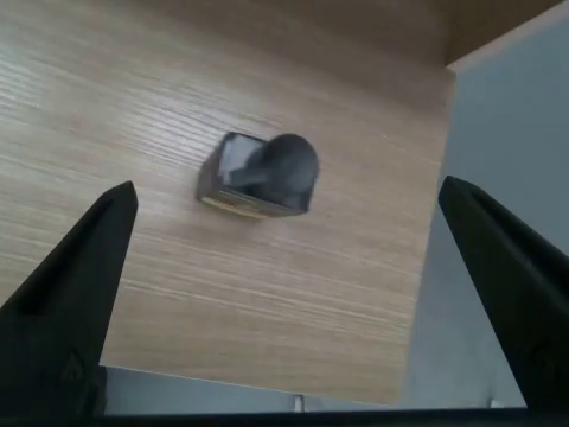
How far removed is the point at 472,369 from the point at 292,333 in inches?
56.51

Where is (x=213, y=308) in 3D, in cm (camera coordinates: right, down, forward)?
(-5.9, 7.9, 31.9)

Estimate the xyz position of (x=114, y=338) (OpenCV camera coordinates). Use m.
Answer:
(-0.130, 0.096, 0.288)

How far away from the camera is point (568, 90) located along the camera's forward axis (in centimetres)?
169.6

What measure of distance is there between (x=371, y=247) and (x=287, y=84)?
17.2 centimetres

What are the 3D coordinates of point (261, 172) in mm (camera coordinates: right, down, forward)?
(-14, -24, 226)

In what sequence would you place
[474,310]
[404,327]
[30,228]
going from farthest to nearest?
[474,310] > [404,327] > [30,228]

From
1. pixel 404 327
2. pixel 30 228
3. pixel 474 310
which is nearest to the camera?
pixel 30 228

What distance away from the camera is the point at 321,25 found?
378 millimetres

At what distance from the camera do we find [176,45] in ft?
1.07

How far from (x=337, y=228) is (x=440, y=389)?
4.437 ft

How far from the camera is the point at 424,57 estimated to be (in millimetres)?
419

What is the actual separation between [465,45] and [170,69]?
30.3 cm

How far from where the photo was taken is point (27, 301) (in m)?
0.07

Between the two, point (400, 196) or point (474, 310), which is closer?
point (400, 196)

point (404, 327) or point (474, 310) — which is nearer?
point (404, 327)

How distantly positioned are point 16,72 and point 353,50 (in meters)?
0.30

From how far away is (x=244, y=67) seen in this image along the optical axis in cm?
34.6

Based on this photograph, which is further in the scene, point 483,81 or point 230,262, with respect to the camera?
point 483,81

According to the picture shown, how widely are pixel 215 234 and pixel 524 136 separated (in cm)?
163.9

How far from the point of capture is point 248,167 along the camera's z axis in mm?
235

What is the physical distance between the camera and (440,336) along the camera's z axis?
1461mm

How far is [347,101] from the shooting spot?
38.2cm
